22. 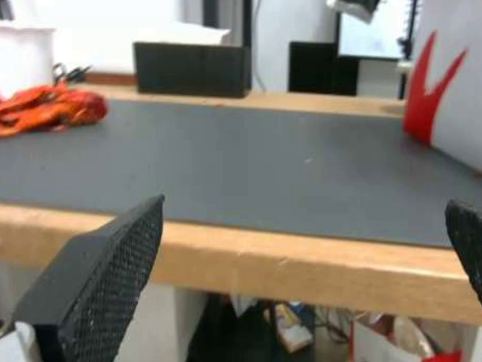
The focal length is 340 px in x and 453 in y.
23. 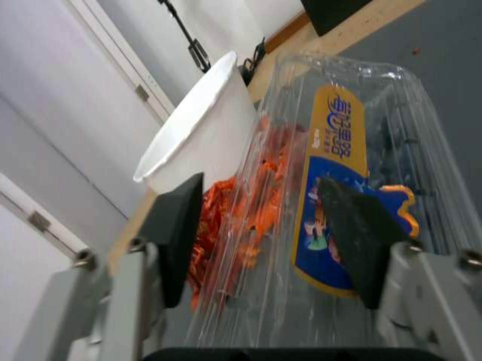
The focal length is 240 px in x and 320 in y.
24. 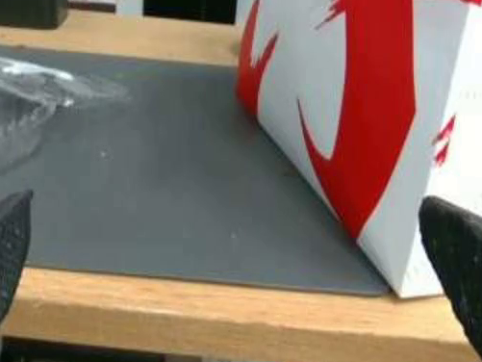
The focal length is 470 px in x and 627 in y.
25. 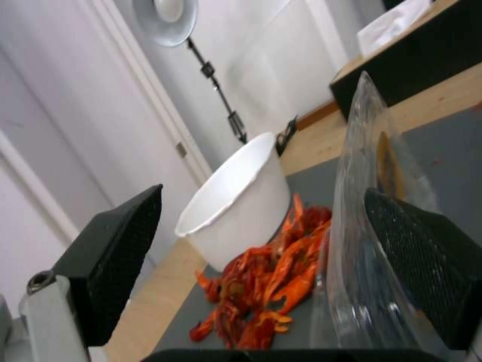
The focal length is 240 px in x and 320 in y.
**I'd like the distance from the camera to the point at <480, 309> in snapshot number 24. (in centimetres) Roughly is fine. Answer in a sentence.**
The point at <480, 309> in snapshot number 24 appears at a camera distance of 10 cm.

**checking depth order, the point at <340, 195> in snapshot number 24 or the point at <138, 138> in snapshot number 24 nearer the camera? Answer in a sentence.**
Between the point at <340, 195> in snapshot number 24 and the point at <138, 138> in snapshot number 24, the lens is nearest to the point at <340, 195> in snapshot number 24.

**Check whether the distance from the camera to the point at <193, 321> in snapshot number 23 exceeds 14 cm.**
yes

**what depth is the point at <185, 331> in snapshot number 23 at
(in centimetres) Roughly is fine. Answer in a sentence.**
The camera is separated from the point at <185, 331> in snapshot number 23 by 25 cm.

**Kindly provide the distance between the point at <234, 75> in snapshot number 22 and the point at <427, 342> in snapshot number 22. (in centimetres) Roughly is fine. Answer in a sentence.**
From the point at <234, 75> in snapshot number 22 to the point at <427, 342> in snapshot number 22 it is 80 cm.

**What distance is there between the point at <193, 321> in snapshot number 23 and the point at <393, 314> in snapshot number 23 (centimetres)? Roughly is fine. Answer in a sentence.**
Measured in 3D, the distance from the point at <193, 321> in snapshot number 23 to the point at <393, 314> in snapshot number 23 is 20 cm.

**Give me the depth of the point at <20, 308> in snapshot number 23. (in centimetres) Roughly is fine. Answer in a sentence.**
The point at <20, 308> in snapshot number 23 appears at a camera distance of 64 cm.

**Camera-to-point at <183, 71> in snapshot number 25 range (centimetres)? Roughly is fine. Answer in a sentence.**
Judging by eye, the point at <183, 71> in snapshot number 25 is 97 cm from the camera.

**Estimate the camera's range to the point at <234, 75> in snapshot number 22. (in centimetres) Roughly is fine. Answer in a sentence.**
The z-distance from the camera to the point at <234, 75> in snapshot number 22 is 69 cm.

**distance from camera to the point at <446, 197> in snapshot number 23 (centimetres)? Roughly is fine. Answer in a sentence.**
The point at <446, 197> in snapshot number 23 has a depth from the camera of 15 cm.

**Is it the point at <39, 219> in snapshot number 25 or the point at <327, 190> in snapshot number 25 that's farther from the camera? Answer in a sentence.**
Comparing how far the point at <39, 219> in snapshot number 25 and the point at <327, 190> in snapshot number 25 are from the camera, the farther is the point at <39, 219> in snapshot number 25.

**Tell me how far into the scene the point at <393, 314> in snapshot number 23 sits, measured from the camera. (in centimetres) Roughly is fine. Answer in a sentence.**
The estimated depth of the point at <393, 314> in snapshot number 23 from the camera is 8 cm.

